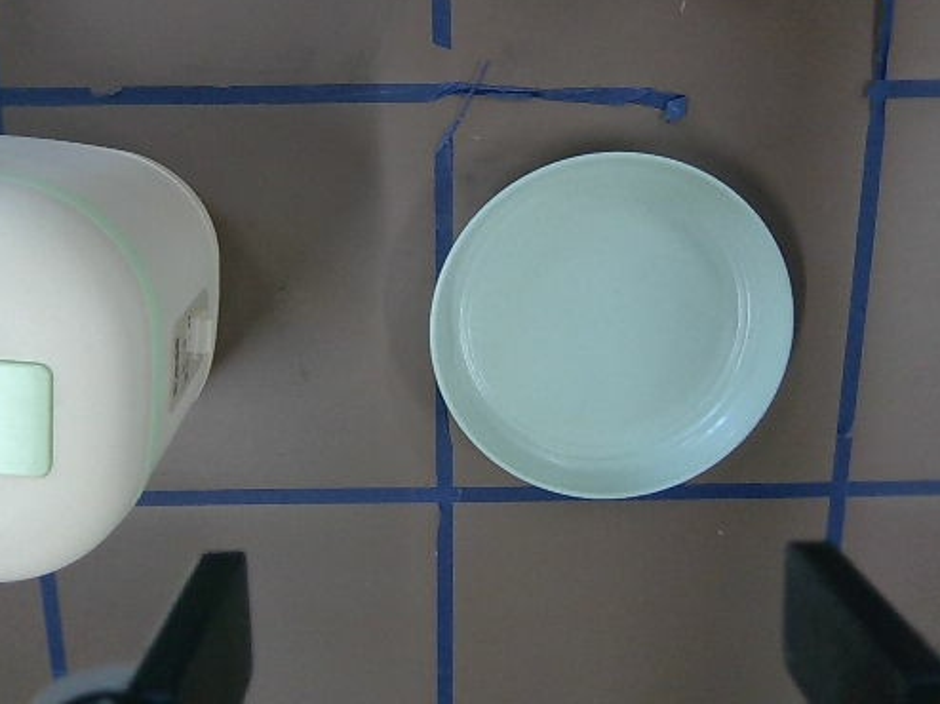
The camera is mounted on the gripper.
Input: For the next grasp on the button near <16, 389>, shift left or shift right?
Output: Left.
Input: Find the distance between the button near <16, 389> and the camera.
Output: 318mm.
